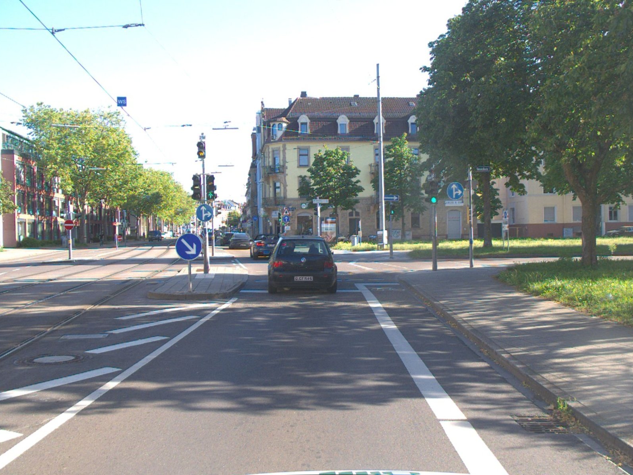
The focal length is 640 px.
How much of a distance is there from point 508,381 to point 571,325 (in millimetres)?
3054

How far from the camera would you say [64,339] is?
9269mm

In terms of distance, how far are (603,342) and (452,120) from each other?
1344cm

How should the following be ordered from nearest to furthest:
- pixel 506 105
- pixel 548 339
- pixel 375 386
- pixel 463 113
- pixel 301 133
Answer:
pixel 375 386 < pixel 548 339 < pixel 506 105 < pixel 463 113 < pixel 301 133

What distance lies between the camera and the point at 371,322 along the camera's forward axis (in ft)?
35.2

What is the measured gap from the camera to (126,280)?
803 inches

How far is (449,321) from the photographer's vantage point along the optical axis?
1099 cm

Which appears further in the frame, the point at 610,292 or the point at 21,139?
the point at 21,139

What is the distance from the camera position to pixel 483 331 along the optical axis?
30.4 feet

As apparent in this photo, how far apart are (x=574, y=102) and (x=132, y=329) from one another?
879 cm

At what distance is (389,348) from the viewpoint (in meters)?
8.48

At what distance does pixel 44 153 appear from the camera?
7417 centimetres

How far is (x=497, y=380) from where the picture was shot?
668 centimetres

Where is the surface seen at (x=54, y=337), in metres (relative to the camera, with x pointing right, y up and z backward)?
(-3.83, -1.39, -9.48)

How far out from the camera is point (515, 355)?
7542 mm

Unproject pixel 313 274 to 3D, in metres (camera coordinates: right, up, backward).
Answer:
(-0.07, -0.81, -14.74)

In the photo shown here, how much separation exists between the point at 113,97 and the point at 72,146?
5907 cm

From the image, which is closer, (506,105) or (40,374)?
(40,374)

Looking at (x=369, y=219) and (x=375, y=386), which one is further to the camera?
(x=369, y=219)

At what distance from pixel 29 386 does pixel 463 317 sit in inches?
270

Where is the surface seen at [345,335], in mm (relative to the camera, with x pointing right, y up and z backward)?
(429, -1385, -9434)

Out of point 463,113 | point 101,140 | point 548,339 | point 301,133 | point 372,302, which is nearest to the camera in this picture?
point 548,339

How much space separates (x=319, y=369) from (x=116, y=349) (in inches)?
114
